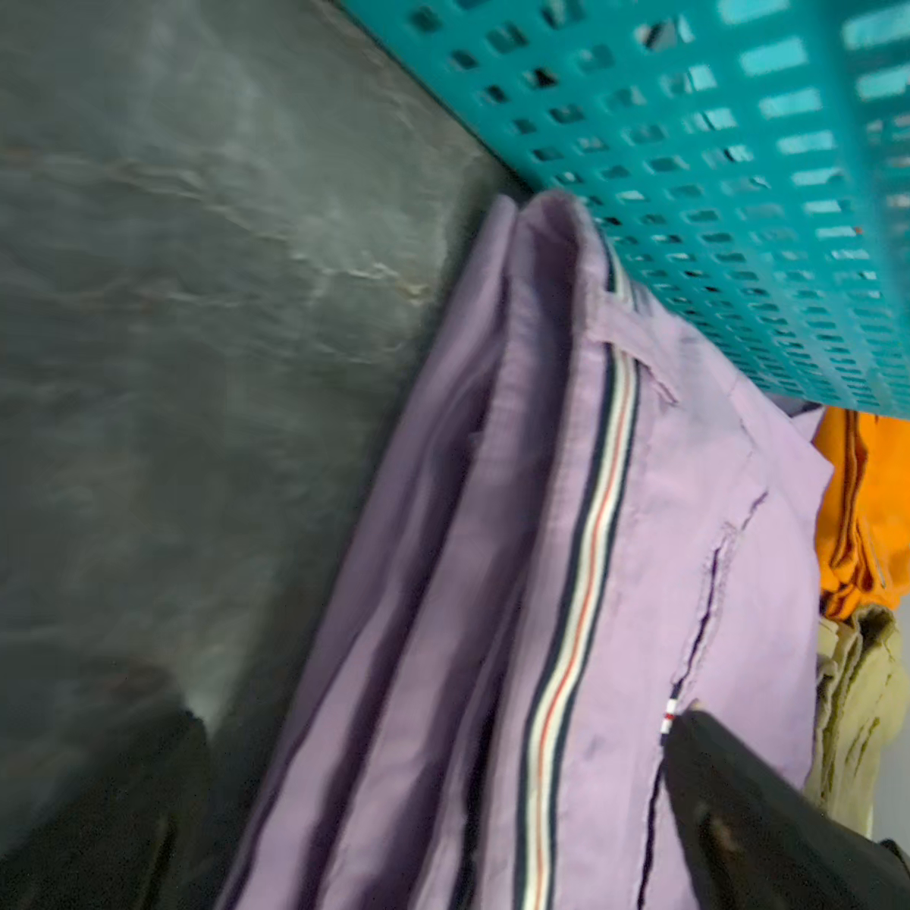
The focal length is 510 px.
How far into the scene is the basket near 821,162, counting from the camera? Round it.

about 0.10 m

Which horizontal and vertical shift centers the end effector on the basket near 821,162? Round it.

right: 0.08 m; up: 0.09 m

